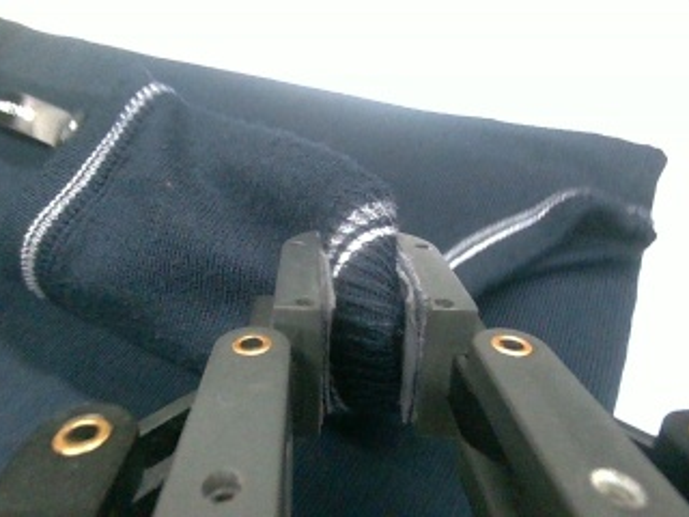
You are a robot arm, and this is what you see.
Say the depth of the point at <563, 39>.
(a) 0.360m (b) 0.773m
a
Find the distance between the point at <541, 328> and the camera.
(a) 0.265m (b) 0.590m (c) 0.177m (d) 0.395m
c
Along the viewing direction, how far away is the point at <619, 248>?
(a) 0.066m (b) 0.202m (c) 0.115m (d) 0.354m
b
